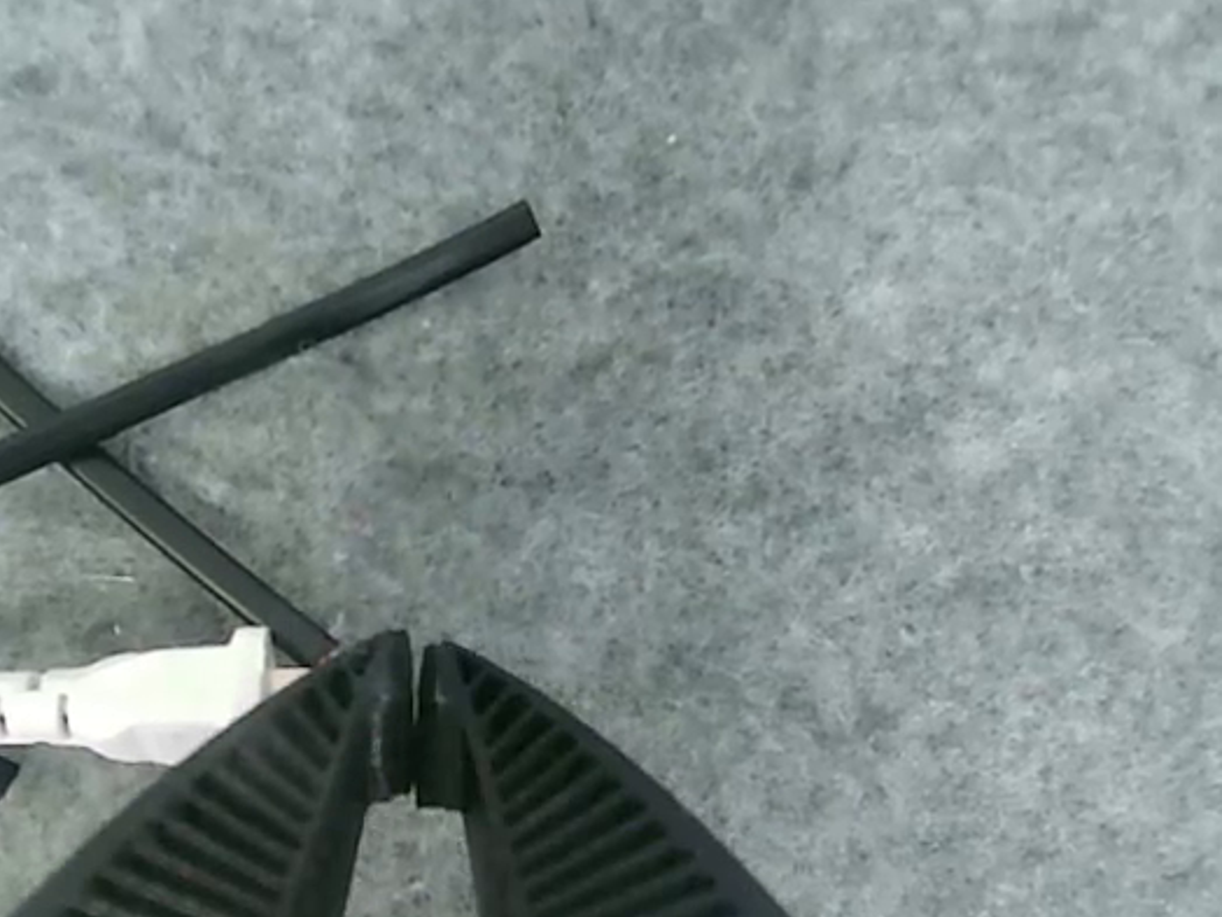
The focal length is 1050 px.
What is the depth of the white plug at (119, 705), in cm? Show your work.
True span ≈ 1.3 cm
Opposite edges: (111, 656), (130, 762)
Apparent span = √((130 − 111)² + (762 − 656)²) = 108 px
Depth = focal length × true span ÷ apparent span = 1050 × 1.3 ÷ 108 = 12.6 cm
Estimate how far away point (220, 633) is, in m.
0.142
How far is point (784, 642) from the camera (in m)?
0.147
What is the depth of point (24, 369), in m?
0.141
